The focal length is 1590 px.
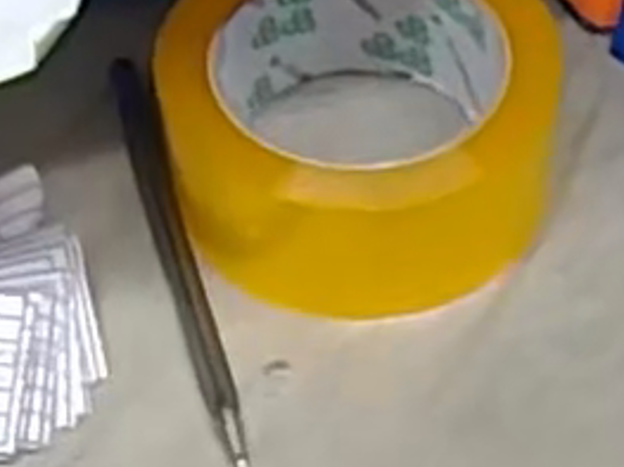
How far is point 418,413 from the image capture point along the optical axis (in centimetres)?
40.5

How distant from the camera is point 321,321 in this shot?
0.427 meters

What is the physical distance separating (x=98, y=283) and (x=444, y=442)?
0.345 ft

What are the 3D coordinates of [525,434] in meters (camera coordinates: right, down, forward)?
(0.054, 0.051, 0.400)

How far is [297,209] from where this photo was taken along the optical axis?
0.427m

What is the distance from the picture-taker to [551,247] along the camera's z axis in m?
0.437

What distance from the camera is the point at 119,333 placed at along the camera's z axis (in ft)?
1.402

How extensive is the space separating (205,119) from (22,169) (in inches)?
2.24

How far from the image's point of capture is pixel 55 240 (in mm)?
436

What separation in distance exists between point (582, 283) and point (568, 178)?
0.037 meters

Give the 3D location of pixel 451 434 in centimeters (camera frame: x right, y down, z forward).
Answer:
(3.5, 5.1, 40.0)

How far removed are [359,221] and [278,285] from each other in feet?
0.093

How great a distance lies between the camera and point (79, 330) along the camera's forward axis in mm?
424

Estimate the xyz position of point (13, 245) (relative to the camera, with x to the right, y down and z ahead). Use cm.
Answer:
(-8.0, 0.3, 44.0)

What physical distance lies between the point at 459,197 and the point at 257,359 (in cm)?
6.9

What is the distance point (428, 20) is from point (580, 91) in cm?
5.1

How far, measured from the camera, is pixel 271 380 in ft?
1.365

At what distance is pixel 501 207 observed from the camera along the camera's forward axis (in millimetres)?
431
